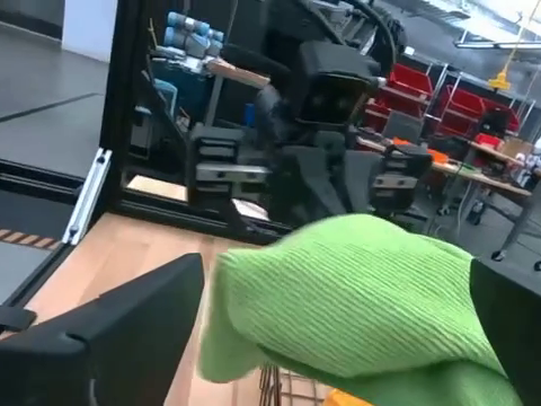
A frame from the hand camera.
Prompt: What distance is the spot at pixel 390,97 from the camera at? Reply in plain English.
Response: 4.09m from the camera.

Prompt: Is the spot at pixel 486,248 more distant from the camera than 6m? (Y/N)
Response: N

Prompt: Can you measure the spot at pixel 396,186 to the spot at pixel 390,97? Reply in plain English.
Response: Close to 4.18m.

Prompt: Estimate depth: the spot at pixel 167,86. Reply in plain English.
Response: That's 2.41m.

